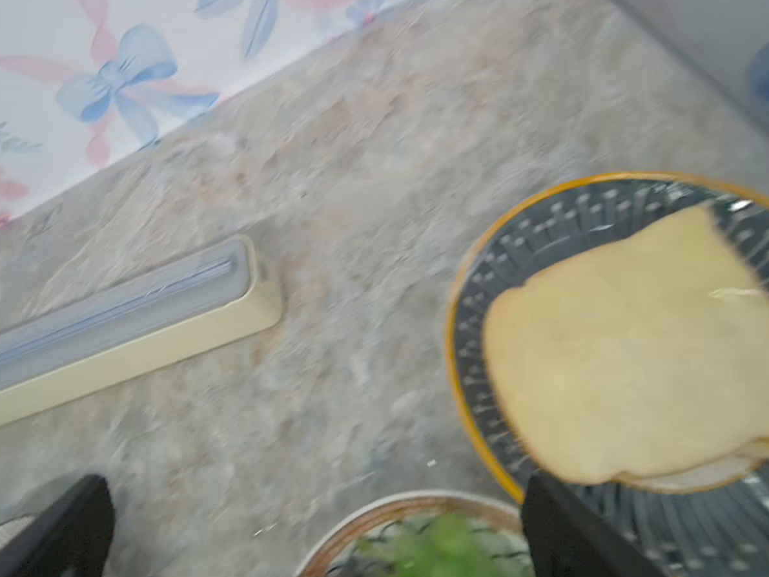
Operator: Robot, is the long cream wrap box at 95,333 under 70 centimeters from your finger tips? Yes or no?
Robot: yes
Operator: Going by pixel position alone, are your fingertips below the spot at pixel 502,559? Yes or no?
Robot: no
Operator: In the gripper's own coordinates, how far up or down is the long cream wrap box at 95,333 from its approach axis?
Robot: down: 12.3 centimeters
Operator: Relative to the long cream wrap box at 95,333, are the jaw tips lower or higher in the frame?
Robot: lower
